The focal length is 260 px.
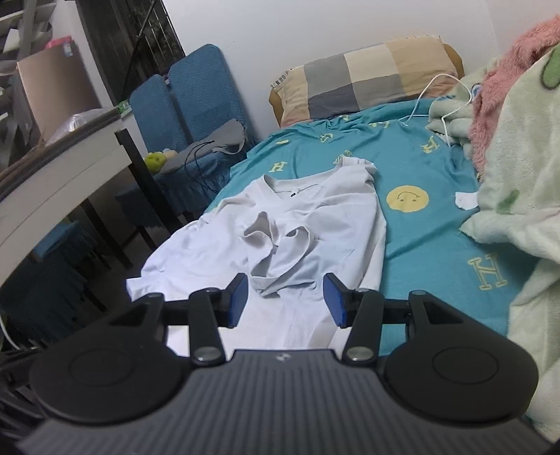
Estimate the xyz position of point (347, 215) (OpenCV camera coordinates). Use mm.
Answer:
(83, -2, 338)

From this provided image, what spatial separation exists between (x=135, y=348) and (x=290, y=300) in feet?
0.760

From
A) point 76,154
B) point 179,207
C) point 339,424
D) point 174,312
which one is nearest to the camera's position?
point 339,424

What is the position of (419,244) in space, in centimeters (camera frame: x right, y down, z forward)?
(16.3, 3.4, 28.3)

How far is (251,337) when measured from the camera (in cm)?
24.8

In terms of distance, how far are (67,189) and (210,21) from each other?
1.061 meters

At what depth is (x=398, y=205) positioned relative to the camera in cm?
35.5

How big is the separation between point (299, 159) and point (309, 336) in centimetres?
48.0

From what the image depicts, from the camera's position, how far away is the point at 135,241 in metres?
1.691

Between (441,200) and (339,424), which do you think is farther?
(441,200)

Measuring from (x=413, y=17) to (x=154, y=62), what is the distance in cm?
151.8

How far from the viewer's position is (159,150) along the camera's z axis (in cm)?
140.3

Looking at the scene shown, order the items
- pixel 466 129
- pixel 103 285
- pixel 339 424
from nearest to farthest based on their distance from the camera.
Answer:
pixel 339 424
pixel 466 129
pixel 103 285

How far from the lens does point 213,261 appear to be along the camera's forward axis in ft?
1.237

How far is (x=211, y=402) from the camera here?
0.040 meters

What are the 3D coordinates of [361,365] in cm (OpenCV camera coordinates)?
(1.8, 3.5, 5.3)

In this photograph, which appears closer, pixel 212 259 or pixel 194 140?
pixel 212 259

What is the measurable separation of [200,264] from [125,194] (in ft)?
3.606

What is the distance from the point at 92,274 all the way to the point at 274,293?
182.8 centimetres

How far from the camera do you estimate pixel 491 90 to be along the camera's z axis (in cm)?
29.7

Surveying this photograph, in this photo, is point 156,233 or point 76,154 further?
point 156,233

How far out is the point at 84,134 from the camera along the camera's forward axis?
57.6 centimetres

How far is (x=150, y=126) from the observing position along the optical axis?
133.9cm
